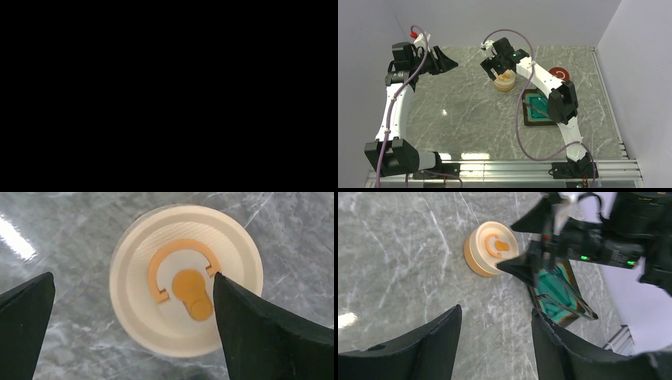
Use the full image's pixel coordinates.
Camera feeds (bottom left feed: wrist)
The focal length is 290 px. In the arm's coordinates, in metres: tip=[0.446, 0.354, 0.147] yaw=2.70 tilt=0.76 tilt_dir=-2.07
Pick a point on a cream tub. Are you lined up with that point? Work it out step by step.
Cream tub: pixel (226, 254)
Going straight down, the gripper lands at: (130, 260)
Offset right in the picture: about 0.071 m
Offset up in the picture: about 0.004 m
Picture right, in the arm's axes = (cos(yaw), sin(yaw)) = (cos(2.70), sin(2.70)) = (-0.904, 0.427)
Picture up, in the arm's axes = (-sin(yaw), cos(yaw)) = (-0.427, -0.904)
Move = offset right * picture right + offset up * picture up = 0.071 * (-0.904, 0.427) + 0.004 * (-0.427, -0.904) = (-0.066, 0.027) m
New position = tip + move = (0.446, 0.354) + (-0.066, 0.027) = (0.380, 0.381) m
Distance to move = sqrt((-0.066)^2 + 0.027^2) = 0.071 m
Lined up (within 0.02 m)? 0.071 >= 0.02, so no
